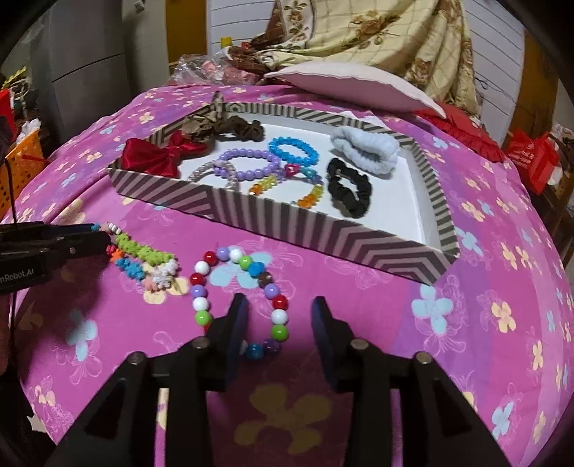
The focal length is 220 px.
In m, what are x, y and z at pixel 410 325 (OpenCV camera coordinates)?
(0.089, 0.053, 0.120)

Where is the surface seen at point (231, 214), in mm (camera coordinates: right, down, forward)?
(-33, -23, 157)

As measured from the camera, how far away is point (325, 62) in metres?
0.398

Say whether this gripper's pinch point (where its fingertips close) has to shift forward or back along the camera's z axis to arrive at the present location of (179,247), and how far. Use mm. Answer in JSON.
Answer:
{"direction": "forward", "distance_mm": 27}

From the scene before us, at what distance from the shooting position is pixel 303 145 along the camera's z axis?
0.834 ft

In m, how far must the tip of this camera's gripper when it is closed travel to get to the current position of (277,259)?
0.036

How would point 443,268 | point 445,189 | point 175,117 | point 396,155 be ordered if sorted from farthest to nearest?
point 175,117
point 445,189
point 396,155
point 443,268

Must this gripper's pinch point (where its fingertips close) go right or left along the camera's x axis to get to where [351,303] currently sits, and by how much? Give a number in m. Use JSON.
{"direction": "right", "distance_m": 0.047}

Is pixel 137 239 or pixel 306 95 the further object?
pixel 306 95

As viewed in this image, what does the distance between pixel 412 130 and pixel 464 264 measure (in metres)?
0.376

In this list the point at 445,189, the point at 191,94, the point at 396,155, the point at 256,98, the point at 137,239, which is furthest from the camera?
the point at 191,94

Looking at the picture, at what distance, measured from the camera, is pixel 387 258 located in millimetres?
134

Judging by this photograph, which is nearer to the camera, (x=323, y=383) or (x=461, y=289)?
(x=323, y=383)

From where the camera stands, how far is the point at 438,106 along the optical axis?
1.095 feet

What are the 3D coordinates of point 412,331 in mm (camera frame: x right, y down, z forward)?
(89, 56, 117)

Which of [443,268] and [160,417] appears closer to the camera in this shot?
[160,417]

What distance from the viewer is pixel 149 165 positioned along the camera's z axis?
20.1 cm

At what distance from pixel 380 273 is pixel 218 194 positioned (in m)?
0.128

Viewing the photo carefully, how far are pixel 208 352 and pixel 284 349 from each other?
2.16 inches

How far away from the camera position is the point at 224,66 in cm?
70.7

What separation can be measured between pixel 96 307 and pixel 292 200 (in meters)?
0.186

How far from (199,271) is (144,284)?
0.043 meters

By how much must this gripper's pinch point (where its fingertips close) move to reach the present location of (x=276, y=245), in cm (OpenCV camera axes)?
(-0.2, -3.6, 3.1)

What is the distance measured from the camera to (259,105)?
29.5 cm

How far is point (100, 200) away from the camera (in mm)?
196

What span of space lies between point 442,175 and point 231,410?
1.251 ft

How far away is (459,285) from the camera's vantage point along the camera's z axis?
0.131 m
